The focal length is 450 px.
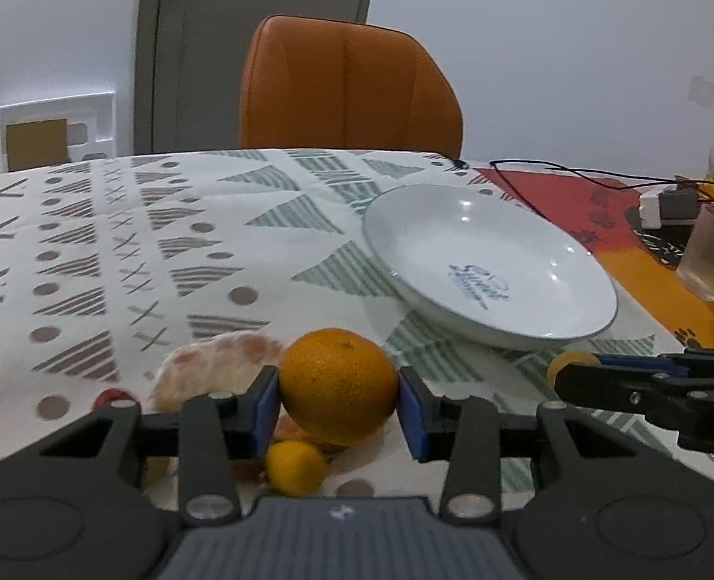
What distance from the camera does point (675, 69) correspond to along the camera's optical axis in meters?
0.65

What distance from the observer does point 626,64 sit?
2.462 ft

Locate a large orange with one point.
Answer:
[338, 384]

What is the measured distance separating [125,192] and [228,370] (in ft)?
0.79

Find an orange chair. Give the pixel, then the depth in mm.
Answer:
(349, 90), 785 mm

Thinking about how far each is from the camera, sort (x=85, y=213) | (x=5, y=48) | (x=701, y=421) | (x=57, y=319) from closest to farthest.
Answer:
1. (x=701, y=421)
2. (x=57, y=319)
3. (x=85, y=213)
4. (x=5, y=48)

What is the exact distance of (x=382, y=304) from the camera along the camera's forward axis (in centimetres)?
30.2

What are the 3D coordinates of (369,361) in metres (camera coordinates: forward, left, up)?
(0.140, -0.004, -0.023)

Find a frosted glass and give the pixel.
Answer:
[713, 253]

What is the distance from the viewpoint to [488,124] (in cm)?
117.2

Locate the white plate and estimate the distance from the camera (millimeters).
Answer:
[489, 266], 366 millimeters

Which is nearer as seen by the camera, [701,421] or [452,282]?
[701,421]

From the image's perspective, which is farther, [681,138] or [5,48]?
[5,48]

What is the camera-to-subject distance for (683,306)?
1.363 feet

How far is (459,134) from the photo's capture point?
0.86 metres

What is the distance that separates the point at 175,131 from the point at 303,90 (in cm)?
102.6

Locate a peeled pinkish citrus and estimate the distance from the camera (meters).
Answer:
(213, 371), 0.212 meters

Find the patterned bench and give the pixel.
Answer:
(118, 242)

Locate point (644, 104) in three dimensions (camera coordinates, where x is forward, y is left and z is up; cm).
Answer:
(74.3, -61.8, 38.5)

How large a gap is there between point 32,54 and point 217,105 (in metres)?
0.76

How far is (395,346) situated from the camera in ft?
0.88

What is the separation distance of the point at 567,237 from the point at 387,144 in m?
0.55

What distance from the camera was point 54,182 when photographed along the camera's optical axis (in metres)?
0.35
